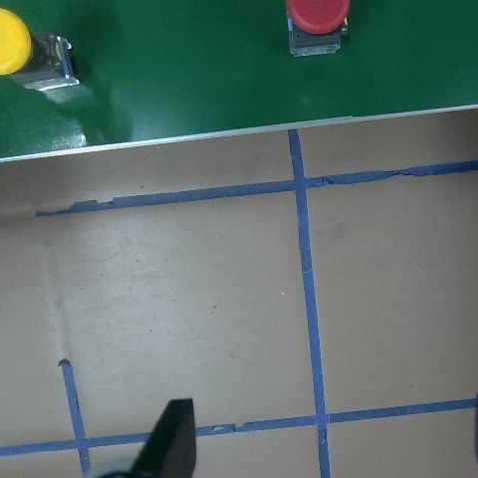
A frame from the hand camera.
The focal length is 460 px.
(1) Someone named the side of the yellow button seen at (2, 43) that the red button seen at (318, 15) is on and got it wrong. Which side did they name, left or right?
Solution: Left.
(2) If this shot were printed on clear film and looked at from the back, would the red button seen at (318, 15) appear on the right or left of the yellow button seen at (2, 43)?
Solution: Left.
